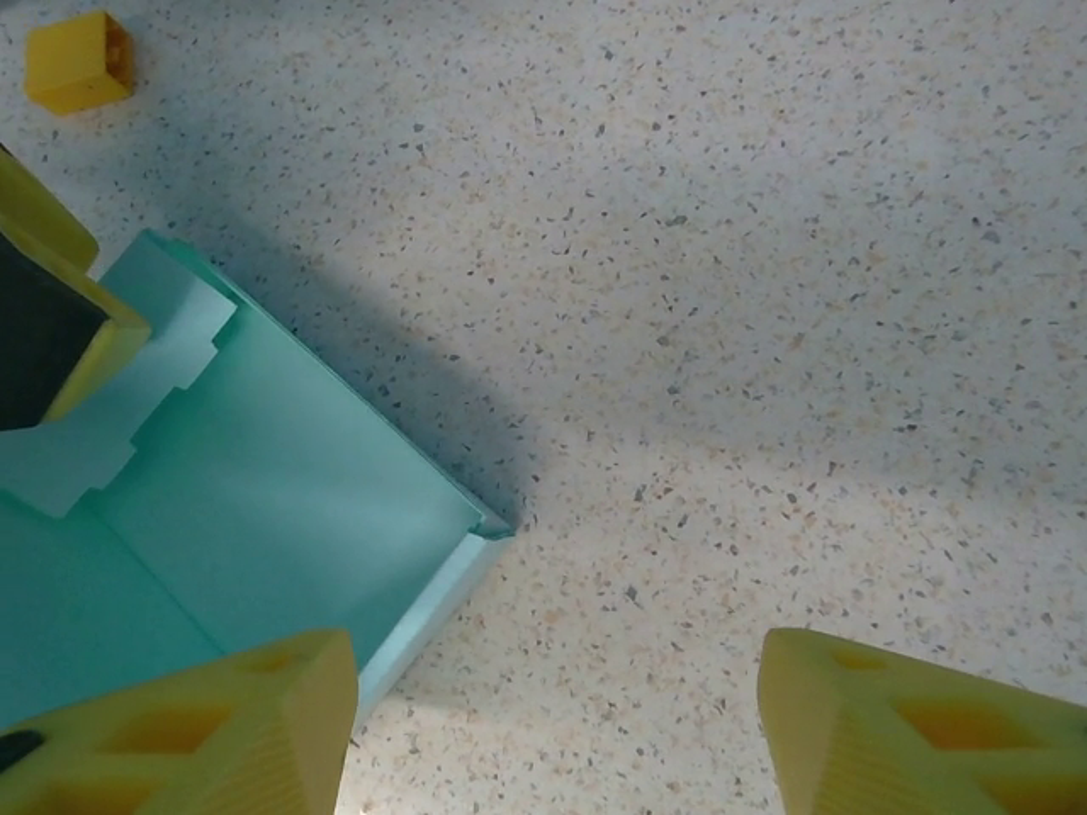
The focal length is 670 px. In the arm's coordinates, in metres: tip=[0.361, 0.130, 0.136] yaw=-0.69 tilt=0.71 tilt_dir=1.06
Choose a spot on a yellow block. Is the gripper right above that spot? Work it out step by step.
Yellow block: pixel (77, 61)
Spot straight below the gripper: (615, 611)
Gap right in the picture ≈ -0.216 m
Gap up in the picture ≈ 0.222 m
Picture right, in the arm's axes = (cos(yaw), sin(yaw)) = (cos(-0.69), sin(-0.69)) = (0.771, -0.637)
Picture up, in the arm's axes = (-sin(yaw), cos(yaw)) = (0.637, 0.771)
Move = gap right × picture right + gap up × picture up = -0.216 × (0.771, -0.637) + 0.222 × (0.637, 0.771) = (-0.025, 0.309) m
Goal = tip + move = (0.361, 0.130) + (-0.025, 0.309) = (0.336, 0.439) m
Distance to move = √((-0.025)² + 0.309²) = 0.310 m
Lined up (within 0.02 m)? 0.310 ≥ 0.02, so no
